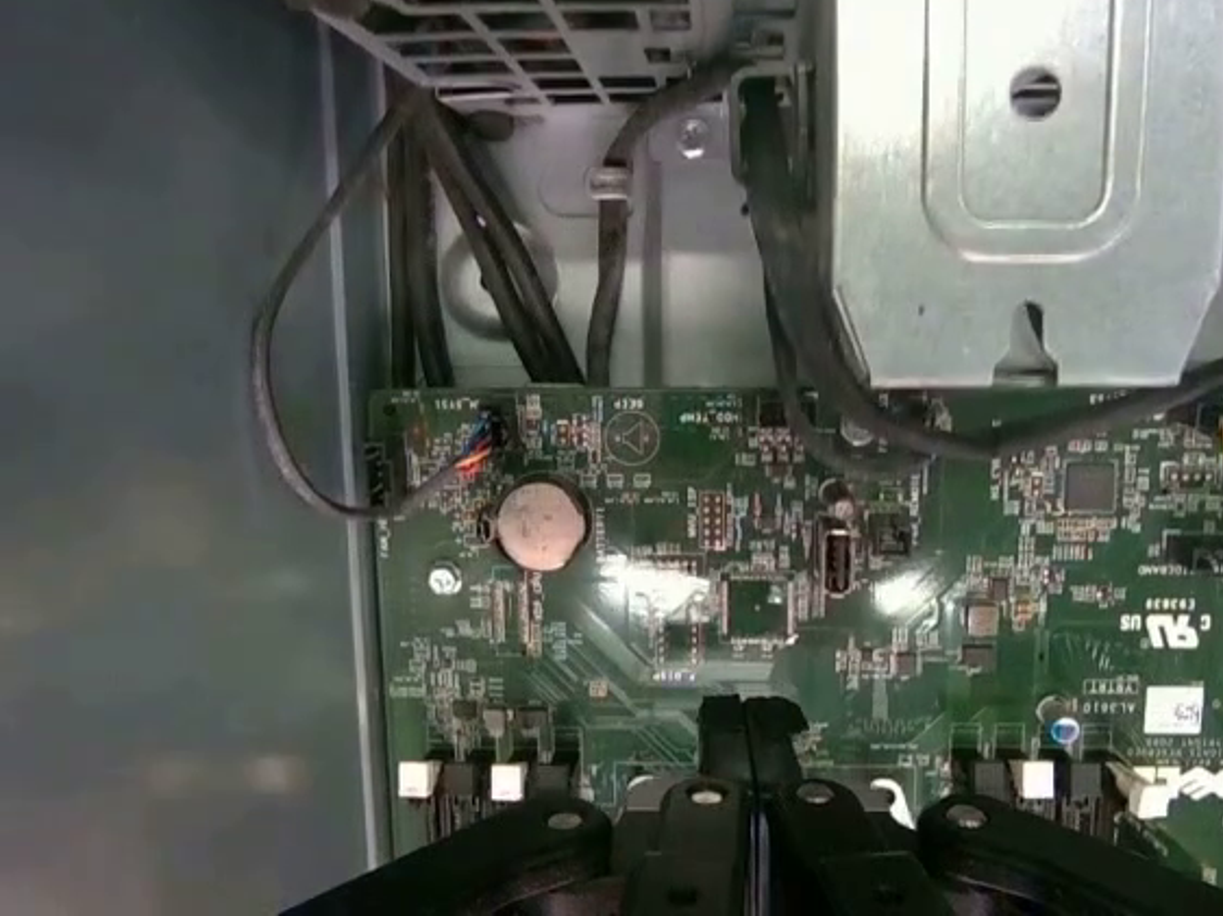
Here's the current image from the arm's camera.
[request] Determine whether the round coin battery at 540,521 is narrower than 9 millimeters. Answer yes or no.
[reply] no
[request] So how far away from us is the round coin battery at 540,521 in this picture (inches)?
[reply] 7.5 inches.
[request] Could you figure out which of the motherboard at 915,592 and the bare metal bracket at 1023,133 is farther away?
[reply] The motherboard is farther.
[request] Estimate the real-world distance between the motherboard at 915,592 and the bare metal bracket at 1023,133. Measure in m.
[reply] About 0.120 meters.
